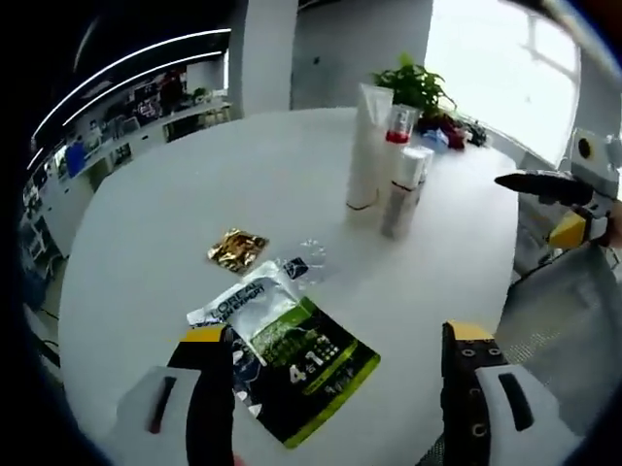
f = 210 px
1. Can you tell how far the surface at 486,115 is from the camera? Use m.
1.312 metres.
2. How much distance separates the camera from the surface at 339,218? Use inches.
11.9 inches.
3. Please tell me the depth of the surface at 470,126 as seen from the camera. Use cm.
100.1 centimetres.
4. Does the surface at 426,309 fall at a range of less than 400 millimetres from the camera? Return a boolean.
True
